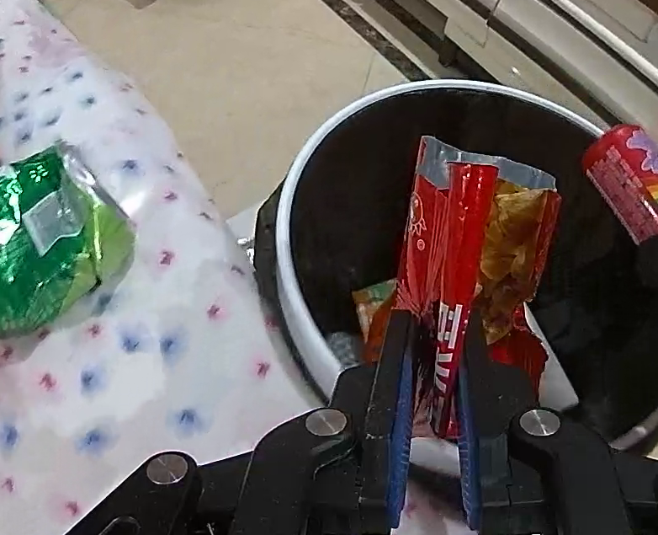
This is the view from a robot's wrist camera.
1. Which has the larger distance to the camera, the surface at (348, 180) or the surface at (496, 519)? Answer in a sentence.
That's the surface at (348, 180).
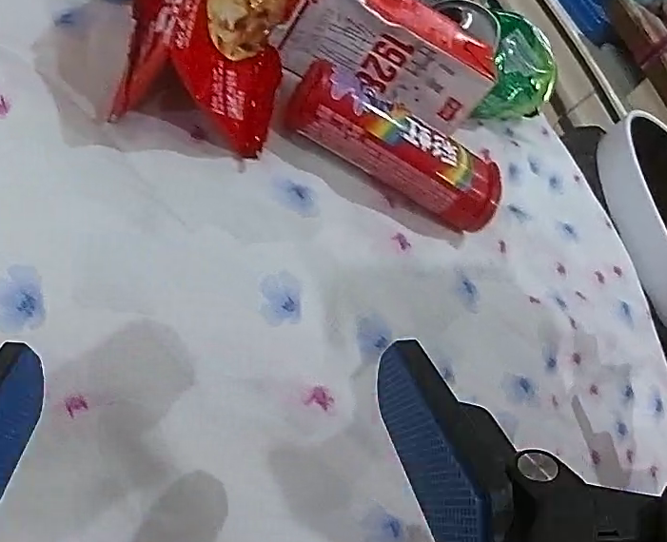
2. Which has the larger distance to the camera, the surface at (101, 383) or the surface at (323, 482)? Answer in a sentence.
That's the surface at (323, 482).
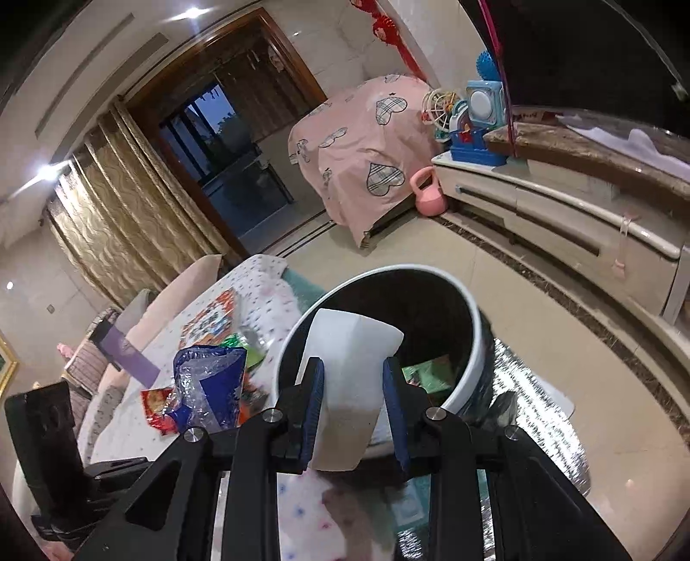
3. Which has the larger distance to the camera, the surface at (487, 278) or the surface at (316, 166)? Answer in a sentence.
That's the surface at (316, 166).
